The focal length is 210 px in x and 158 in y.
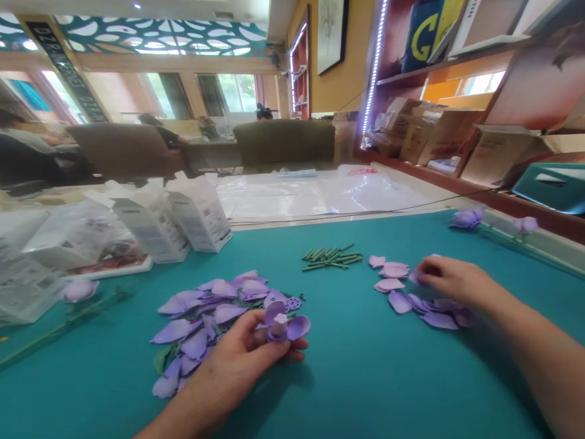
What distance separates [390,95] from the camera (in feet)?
3.790

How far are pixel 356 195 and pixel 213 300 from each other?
675 mm

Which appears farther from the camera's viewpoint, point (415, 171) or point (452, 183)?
point (415, 171)

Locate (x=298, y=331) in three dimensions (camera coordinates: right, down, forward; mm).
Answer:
(7, 161, 219)

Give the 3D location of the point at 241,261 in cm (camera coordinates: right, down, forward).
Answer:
(-11.0, 12.5, 46.6)

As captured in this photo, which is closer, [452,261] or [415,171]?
[452,261]

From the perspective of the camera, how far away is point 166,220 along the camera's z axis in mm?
441

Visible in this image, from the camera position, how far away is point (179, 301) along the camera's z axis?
0.363 metres

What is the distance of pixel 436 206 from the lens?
69.2cm

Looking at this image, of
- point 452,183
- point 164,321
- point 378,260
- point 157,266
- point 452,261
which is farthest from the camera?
point 452,183

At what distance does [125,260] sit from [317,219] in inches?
20.08

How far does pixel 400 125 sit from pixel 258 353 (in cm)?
127.0

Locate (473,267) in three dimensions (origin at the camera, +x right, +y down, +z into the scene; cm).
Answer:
(24.1, 8.5, 25.7)

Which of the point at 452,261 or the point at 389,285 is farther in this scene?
the point at 389,285

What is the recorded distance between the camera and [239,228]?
0.618m

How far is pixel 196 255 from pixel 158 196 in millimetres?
194

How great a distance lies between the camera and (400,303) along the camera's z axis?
12.56 inches

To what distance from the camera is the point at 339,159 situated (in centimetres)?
179.7

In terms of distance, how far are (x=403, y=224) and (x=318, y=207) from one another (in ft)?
0.965

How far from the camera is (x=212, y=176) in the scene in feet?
1.559

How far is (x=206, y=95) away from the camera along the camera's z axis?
20.904 feet

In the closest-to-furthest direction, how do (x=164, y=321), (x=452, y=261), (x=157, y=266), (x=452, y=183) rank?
(x=452, y=261) < (x=164, y=321) < (x=157, y=266) < (x=452, y=183)

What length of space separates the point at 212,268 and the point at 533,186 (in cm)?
81.6
